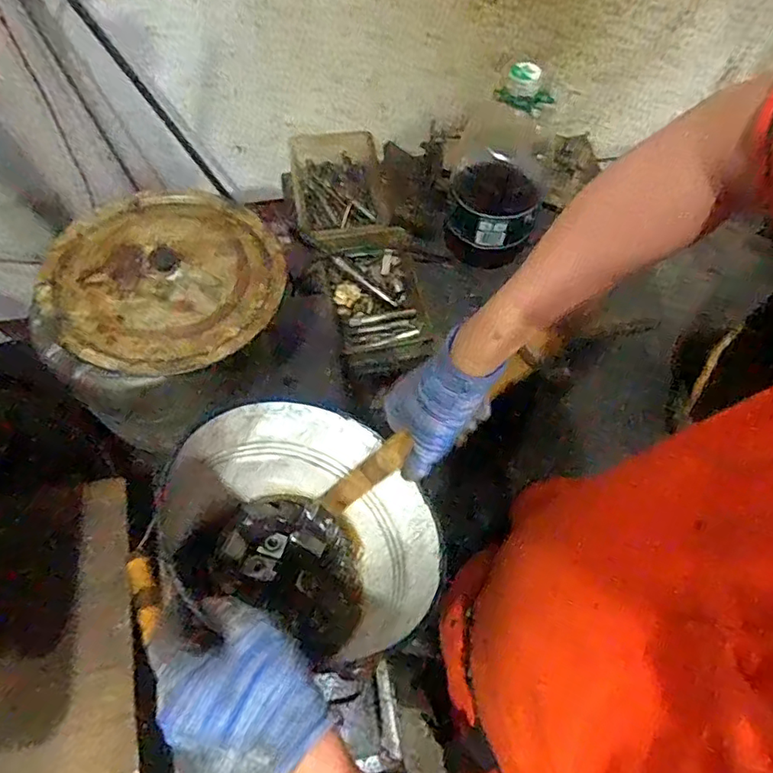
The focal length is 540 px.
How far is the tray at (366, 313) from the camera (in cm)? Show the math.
Opposite edges: (383, 251), (383, 375)
Physical size: about 23.1 cm
Apparent size = 375 - 251 = 124 px
Distance from the camera = focal length * physical size / apparent size = 540 * 23.1 / 124 = 100.6 cm
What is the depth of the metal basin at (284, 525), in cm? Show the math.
Opposite edges: (157, 533), (439, 533)
Physical size: about 26.8 cm
Apparent size = 439 - 157 = 282 px
Distance from the camera = focal length * physical size / apparent size = 540 * 26.8 / 282 = 51.3 cm
